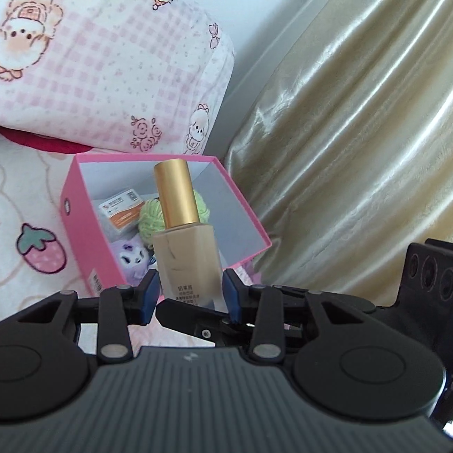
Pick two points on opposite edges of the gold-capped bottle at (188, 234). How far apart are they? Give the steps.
Physical span ≈ 3.7 cm
Opposite edges: (153, 242), (212, 229)
Apparent span = √((212 - 153)² + (242 - 229)²) = 60 px
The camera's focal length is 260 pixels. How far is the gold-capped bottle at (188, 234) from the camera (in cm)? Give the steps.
Distance from the camera = focal length · physical span / apparent span = 260 · 3.7 / 60 = 16.0 cm
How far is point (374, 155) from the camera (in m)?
0.585
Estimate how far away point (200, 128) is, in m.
0.622
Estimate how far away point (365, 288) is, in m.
0.597
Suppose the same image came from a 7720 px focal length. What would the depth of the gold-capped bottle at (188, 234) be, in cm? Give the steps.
Distance from the camera = focal length · physical span / apparent span = 7720 · 3.7 / 60 = 476.1 cm
